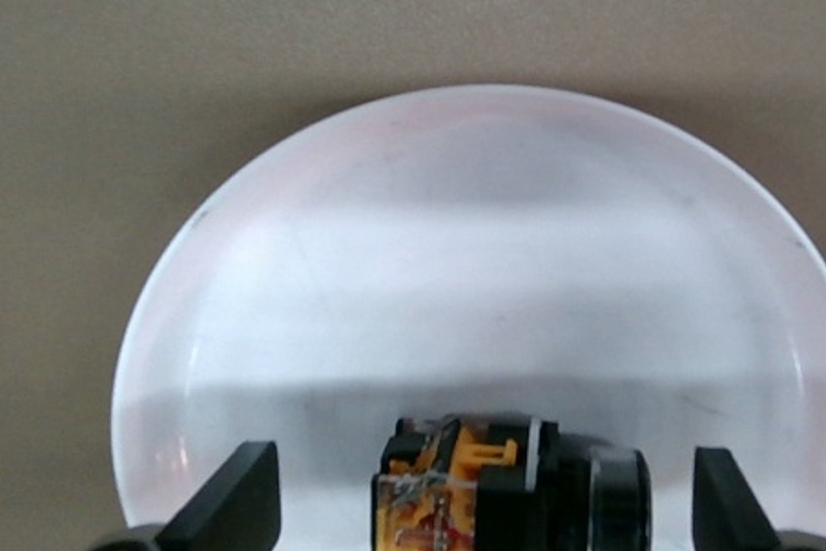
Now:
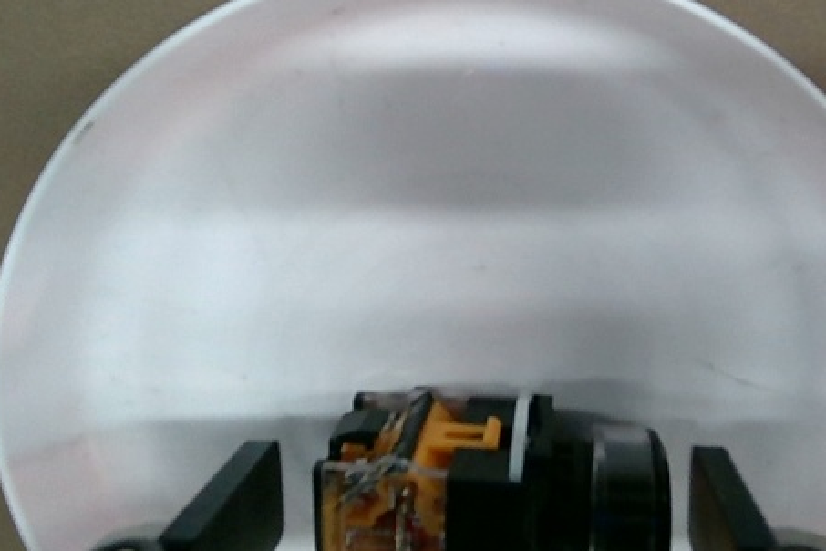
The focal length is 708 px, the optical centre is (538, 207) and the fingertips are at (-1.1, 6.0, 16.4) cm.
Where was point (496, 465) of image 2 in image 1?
[515, 478]
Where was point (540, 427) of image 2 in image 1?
[549, 448]
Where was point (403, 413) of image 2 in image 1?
[437, 436]
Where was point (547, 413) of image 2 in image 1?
[554, 436]
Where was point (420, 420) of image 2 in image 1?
[452, 442]
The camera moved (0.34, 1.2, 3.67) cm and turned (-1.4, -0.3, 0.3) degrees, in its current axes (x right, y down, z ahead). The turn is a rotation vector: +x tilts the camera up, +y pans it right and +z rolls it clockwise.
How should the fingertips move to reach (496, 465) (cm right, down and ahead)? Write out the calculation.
Match in image 1: (515, 478)
Lens distortion: small
Corrected for the turn = (515, 478) rotated by (1.4, 0.3, -0.3) degrees = (520, 458)
Shift in x = 520 - 496 = 24 px
Pixels from centre = 520 - 538 = -18 px
Depth = (focal length * move right - pixels from centre * move ahead) / shift = (708 * 0.34 - (-18) * 3.67) / 24 = (240.72 - (-66.06)) / 24 = 306.78 / 24 = 12.8 cm
Right of the camera = (x - centre x) * depth / focal length = (496 - 538) * 12.8 / 708 = -0.8 cm
Down from the camera = (y - centre y) * depth / focal length = (465 - 207) * 12.8 / 708 = 4.7 cm
From the fingertips = (right, down, depth) - fingertips = (-0.8, 4.7, 12.8) - (-1.1, 6.0, 16.4) = (0.3, -1.3, -3.6) cm
Between the fingers? maybe
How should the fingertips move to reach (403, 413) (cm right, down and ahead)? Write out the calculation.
Match in image 1: (437, 436)
Lens distortion: small
Corrected for the turn = (437, 436) rotated by (1.4, 0.3, -0.3) degrees = (443, 417)
Shift in x = 443 - 403 = 40 px
Pixels from centre = 443 - 538 = -95 px
Depth = (focal length * move right - pixels from centre * move ahead) / shift = (708 * 0.34 - (-95) * 3.67) / 40 = (240.72 - (-348.65)) / 40 = 589.37 / 40 = 14.7 cm
Right of the camera = (x - centre x) * depth / focal length = (403 - 538) * 14.7 / 708 = -2.8 cm
Down from the camera = (y - centre y) * depth / focal length = (413 - 207) * 14.7 / 708 = 4.3 cm
From the fingertips = (right, down, depth) - fingertips = (-2.8, 4.3, 14.7) - (-1.1, 6.0, 16.4) = (-1.7, -1.7, -1.7) cm
Between the fingers? no
